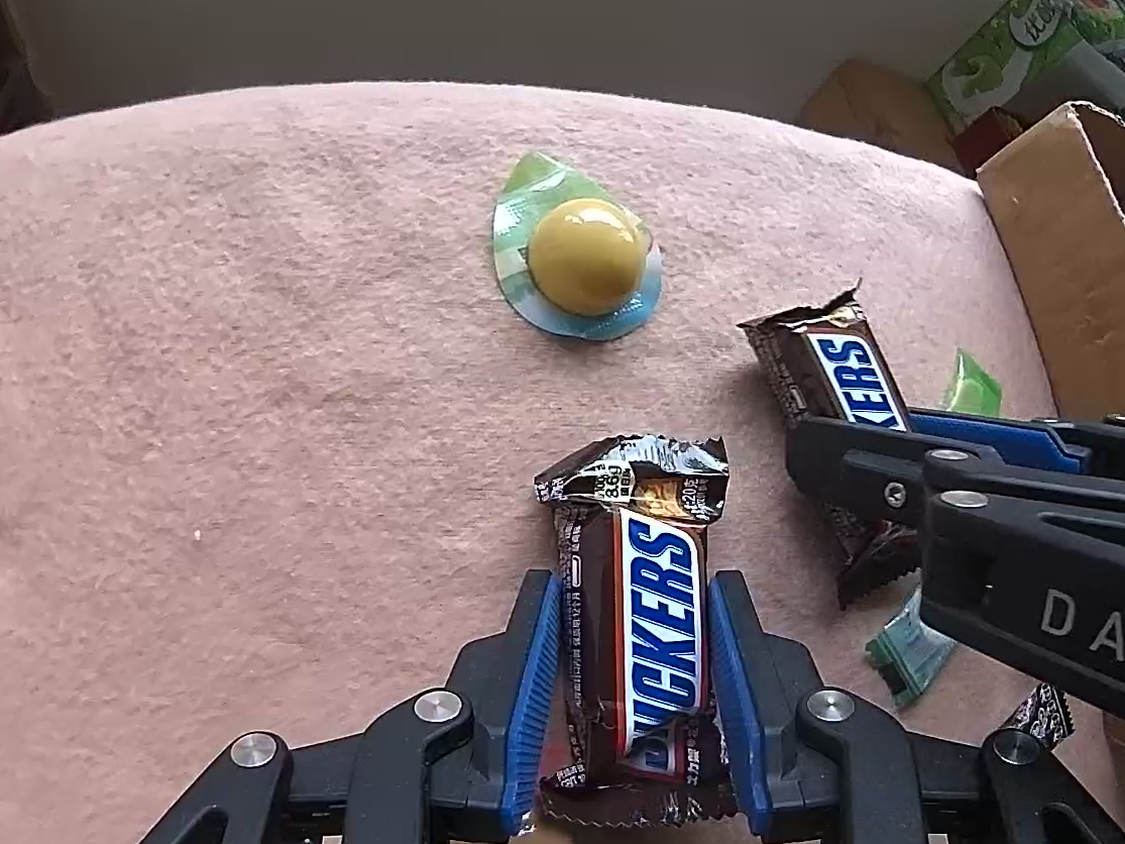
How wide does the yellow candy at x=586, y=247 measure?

1.1 inches

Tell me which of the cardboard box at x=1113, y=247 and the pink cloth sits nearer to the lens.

the pink cloth

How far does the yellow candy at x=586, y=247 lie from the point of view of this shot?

5.4 inches

